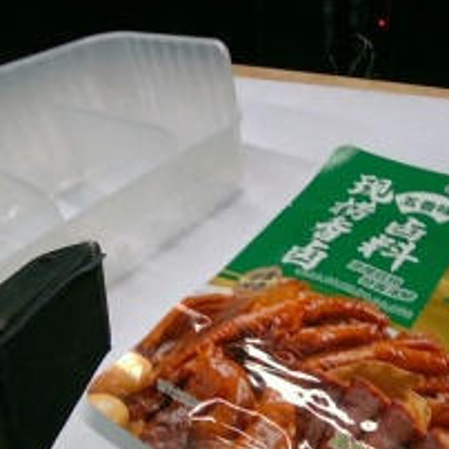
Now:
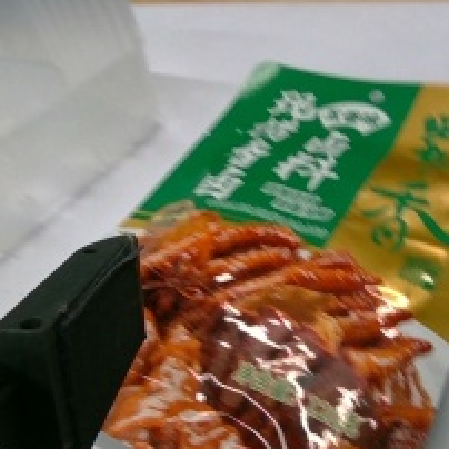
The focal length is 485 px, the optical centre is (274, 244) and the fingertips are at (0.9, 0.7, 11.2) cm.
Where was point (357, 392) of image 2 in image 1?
out of view
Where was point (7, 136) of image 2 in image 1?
[119, 190]
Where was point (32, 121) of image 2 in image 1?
[142, 178]
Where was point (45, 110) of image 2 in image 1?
[154, 169]
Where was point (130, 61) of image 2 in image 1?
[228, 133]
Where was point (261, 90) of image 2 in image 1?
[340, 170]
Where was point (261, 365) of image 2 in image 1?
[355, 435]
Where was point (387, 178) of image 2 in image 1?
out of view
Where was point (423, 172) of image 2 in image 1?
out of view
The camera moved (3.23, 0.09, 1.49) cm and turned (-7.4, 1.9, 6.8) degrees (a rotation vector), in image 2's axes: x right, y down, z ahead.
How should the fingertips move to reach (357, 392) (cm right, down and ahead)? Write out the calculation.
Match in image 1: out of view, so can't triangulate
Depth by eye ≈ 14.8 cm
Right of the camera = (x − centre x) × depth / focal length = (357 − 274) × 14.8 / 485 = 2.5 cm
Down from the camera = (y − centre y) × depth / focal length = (392 − 244) × 14.8 / 485 = 4.5 cm
From the fingertips = (right, down, depth) − fingertips = (2.5, 4.5, 14.8) − (0.9, 0.7, 11.2) = (1.6, 3.8, 3.6) cm
Would closing now pinch that exact spot? no
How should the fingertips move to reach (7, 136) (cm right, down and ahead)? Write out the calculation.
Match in image 1: (119, 190)
Lens distortion: small
Without the rotation = (119, 190) rotated by (7.4, -1.9, -6.8) degrees = (88, 145)
Parallax in x = 88 − 7 = 81 px
Pixels from centre = 88 − 274 = -186 px
Depth = (focal length × move right − pixels from centre × move ahead) / parallax = (485 × 3.23 − (-186) × 1.49) / 81 = (1566.55 − (-277.14)) / 81 = 1843.69 / 81 = 22.8 cm
Right of the camera ≈ -12.7 cm
Down from the camera ≈ -5.1 cm
From the fingertips = (right, down, depth) − fingertips = (-12.7, -5.1, 22.8) − (0.9, 0.7, 11.2) = (-13.6, -5.8, 11.6) cm
Would closing now pinch that exact spot? no
